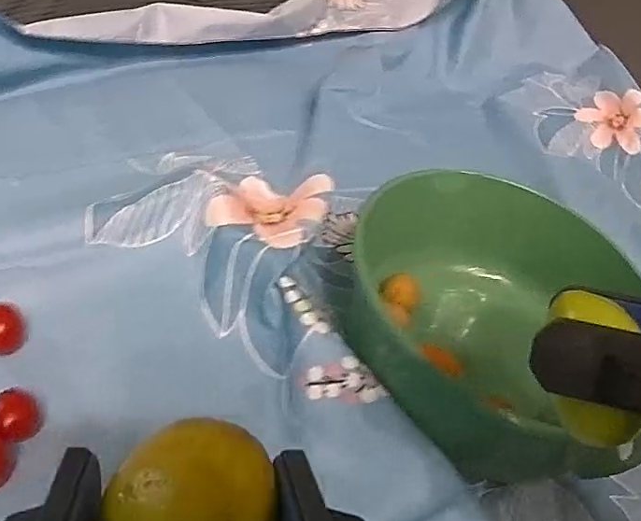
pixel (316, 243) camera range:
0.368 meters
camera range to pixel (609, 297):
0.161 meters
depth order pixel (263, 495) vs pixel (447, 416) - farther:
pixel (447, 416)
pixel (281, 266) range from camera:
0.332 meters
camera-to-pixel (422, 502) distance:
0.241 meters
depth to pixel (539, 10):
0.747 meters
